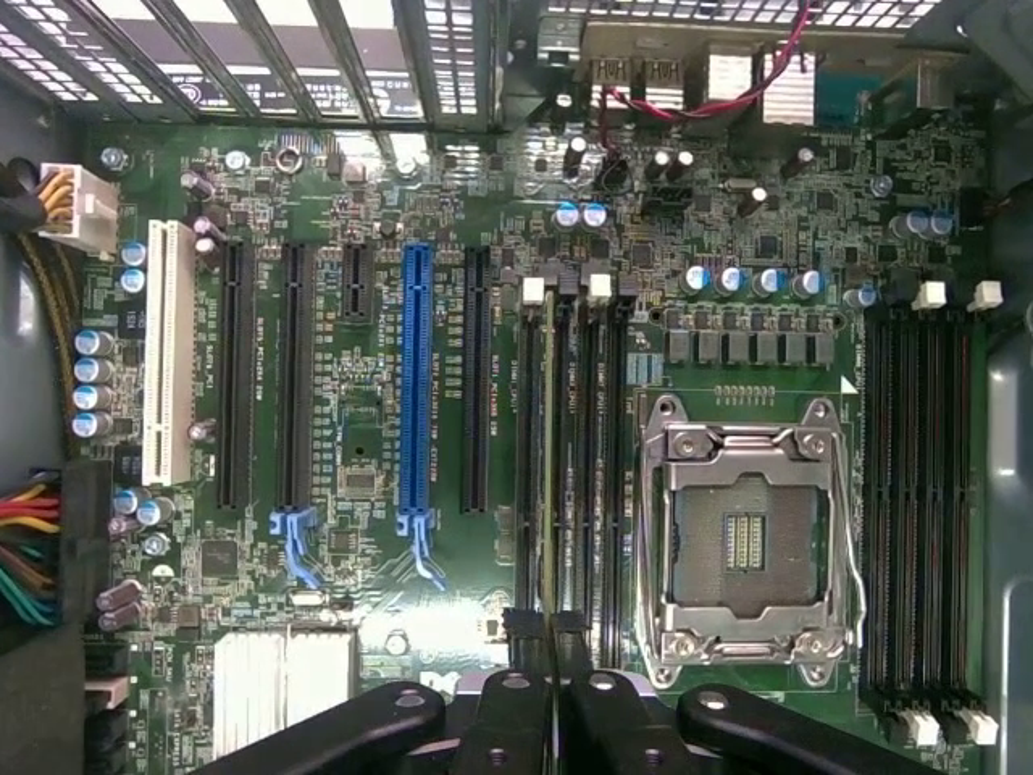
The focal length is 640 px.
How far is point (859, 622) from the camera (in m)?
0.219
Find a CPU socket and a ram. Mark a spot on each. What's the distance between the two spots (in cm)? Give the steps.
CPU socket: at (748, 540), depth ~ 22.2 cm
Ram: at (549, 470), depth ~ 21.9 cm
Offset across the image ~ 7.4 cm
Depth offset = 22.2 - 21.9 = 0.3 cm
Straight-line distance = sqrt(offset across the image**2 + depth offset**2) = sqrt(7.4**2 + 0.3**2) = 7.4 cm
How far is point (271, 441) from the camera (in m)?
0.217
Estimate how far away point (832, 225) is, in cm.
22.7
